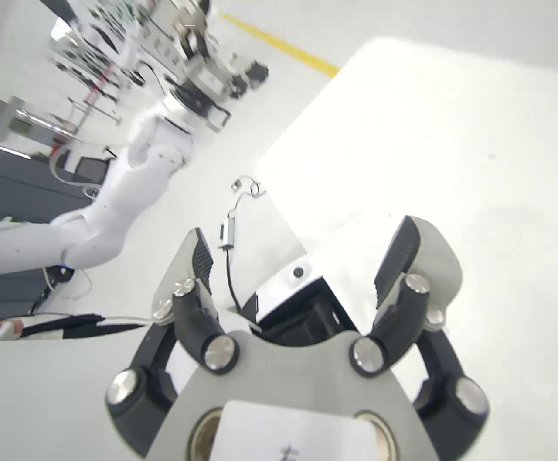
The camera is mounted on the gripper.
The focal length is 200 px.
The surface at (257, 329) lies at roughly 74.9 centimeters from the camera.
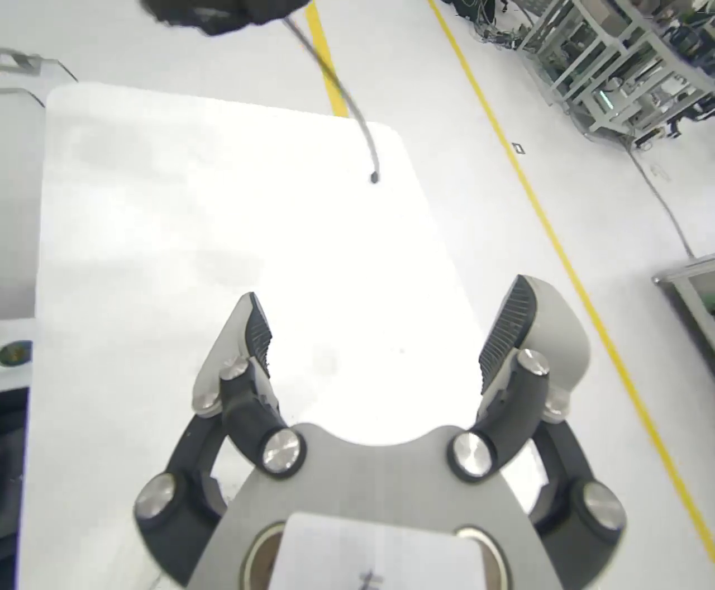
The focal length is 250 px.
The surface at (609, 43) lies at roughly 254.3 centimeters from the camera.
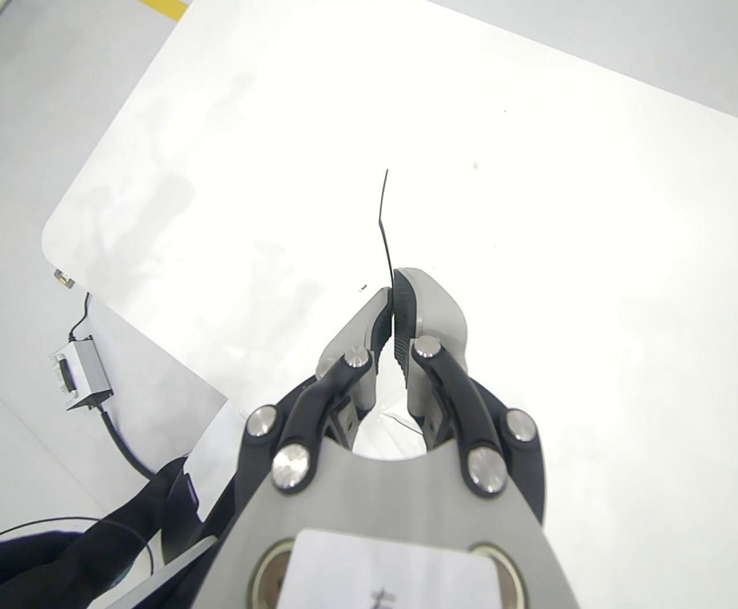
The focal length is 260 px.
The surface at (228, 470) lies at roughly 63.1 centimeters from the camera.
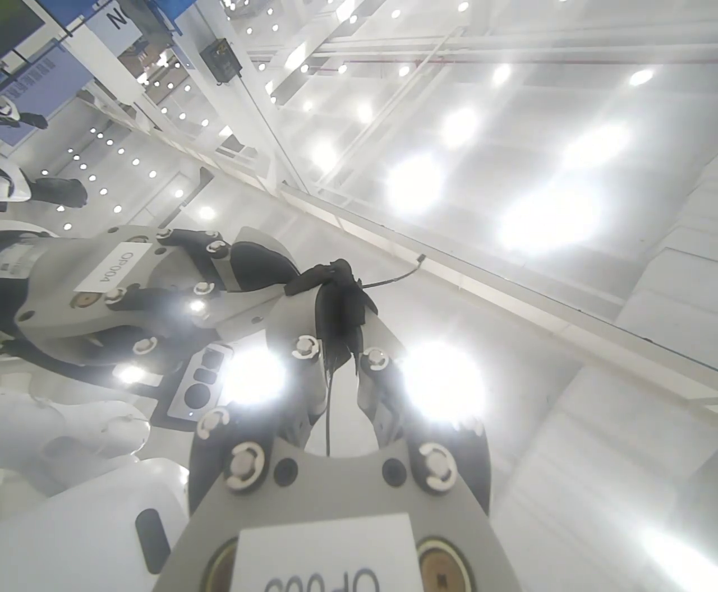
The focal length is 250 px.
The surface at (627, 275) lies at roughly 283.7 centimeters from the camera.
